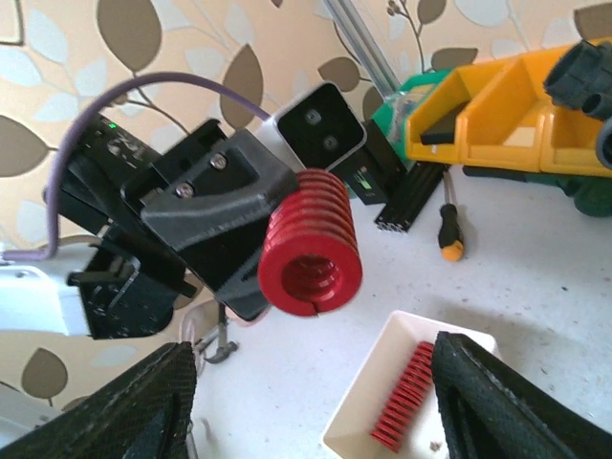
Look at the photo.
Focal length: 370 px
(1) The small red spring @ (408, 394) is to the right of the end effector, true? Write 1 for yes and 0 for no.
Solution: 1
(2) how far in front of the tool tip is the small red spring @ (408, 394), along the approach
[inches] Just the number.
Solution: 7.0
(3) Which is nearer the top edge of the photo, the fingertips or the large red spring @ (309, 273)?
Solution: the large red spring @ (309, 273)
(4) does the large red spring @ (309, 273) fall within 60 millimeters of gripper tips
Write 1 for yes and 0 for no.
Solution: 1
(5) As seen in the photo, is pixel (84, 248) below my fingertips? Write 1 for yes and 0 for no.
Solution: 0
